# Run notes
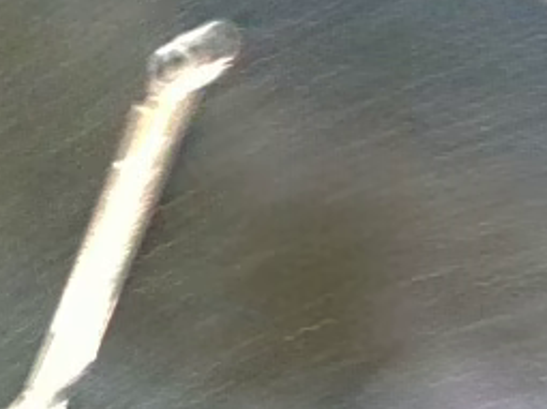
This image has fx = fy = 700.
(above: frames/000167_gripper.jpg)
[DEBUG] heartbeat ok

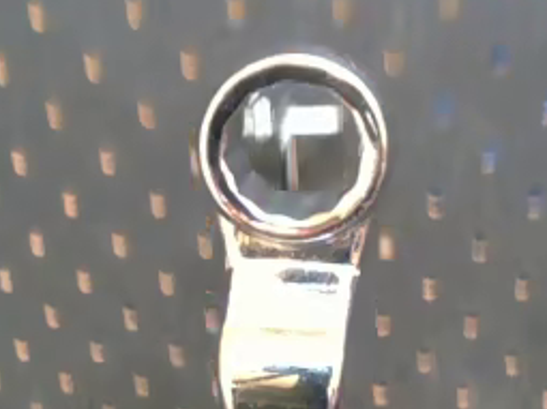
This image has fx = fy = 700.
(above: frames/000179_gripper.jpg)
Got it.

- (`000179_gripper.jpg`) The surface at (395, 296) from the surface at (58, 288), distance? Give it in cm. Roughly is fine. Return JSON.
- {"estimate_cm": 10}
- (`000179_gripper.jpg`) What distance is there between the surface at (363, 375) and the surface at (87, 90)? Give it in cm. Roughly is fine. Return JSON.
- {"estimate_cm": 12}
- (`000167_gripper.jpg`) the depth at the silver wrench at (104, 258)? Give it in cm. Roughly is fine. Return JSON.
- {"estimate_cm": 30}
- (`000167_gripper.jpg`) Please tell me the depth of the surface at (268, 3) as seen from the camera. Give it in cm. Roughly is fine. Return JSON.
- {"estimate_cm": 33}
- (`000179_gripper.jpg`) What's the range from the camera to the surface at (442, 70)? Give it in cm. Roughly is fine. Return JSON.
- {"estimate_cm": 18}
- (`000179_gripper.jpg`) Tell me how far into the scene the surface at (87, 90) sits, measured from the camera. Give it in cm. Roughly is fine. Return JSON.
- {"estimate_cm": 19}
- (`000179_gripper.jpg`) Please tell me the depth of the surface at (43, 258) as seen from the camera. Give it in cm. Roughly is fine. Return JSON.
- {"estimate_cm": 21}
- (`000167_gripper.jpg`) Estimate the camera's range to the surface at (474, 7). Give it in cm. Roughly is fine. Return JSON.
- {"estimate_cm": 32}
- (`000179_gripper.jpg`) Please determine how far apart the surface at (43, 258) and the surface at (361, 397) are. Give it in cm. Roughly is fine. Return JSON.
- {"estimate_cm": 11}
